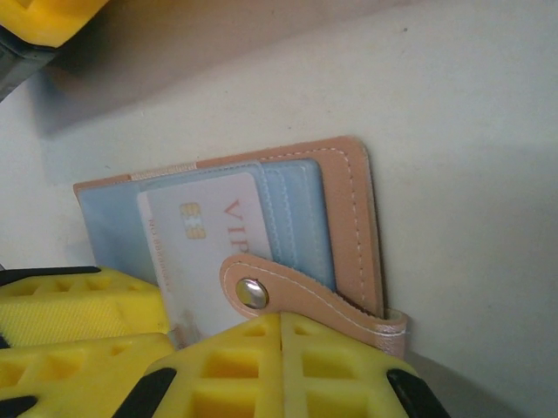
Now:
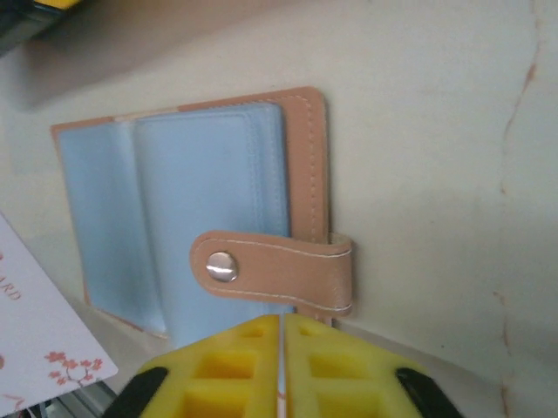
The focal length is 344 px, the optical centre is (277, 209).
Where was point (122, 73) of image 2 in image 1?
[129, 104]
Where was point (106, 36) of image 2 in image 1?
[112, 64]
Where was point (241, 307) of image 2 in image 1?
hidden
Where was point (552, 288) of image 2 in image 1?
out of view
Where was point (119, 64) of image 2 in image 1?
[125, 95]
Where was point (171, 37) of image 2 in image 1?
[176, 67]
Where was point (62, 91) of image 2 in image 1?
[74, 119]
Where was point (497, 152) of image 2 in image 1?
out of view
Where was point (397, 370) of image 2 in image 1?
on the gripper
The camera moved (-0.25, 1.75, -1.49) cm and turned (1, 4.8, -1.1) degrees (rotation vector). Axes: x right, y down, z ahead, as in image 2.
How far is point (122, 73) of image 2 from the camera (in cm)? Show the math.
Same point in image 1: (129, 104)
Lens distortion: small
With the camera's turn undone = (129, 104) rotated by (-1, -4.8, 1.1) degrees = (97, 103)
Parallax in y = 103 − 73 = 30 px
Pixels from centre = 103 − 209 = -106 px
Depth = (focal length × move down − pixels from centre × move ahead) ÷ parallax = (344 × 1.75 − (-106) × (-1.49)) ÷ 30 = (602 − 157.94) ÷ 30 = 444.06 ÷ 30 = 14.8 cm
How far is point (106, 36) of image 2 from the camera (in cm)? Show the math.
Same point in image 1: (112, 64)
Lens distortion: small
With the camera's turn undone = (112, 64) rotated by (-1, -4.8, 1.1) degrees = (79, 61)
Parallax in x = 79 − 106 = -27 px
Pixels from centre = 79 − 277 = -198 px
Depth = (focal length × move right − pixels from centre × move ahead) ÷ parallax = (344 × (-0.25) − (-198) × (-1.49)) ÷ (-27) = (-86 − 295.02) ÷ (-27) = -381.02 ÷ (-27) = 14.1 cm
